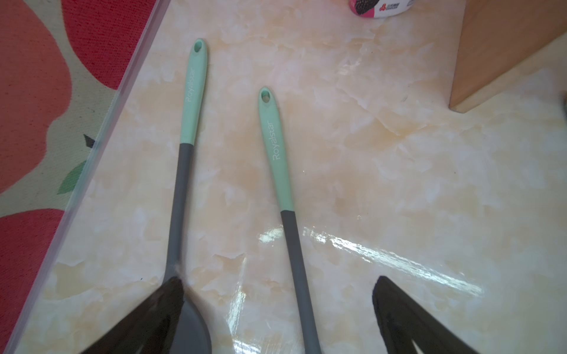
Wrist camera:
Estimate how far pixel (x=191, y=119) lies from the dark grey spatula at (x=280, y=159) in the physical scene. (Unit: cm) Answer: 9.2 cm.
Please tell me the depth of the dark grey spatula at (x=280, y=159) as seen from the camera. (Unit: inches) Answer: 6.8 in.
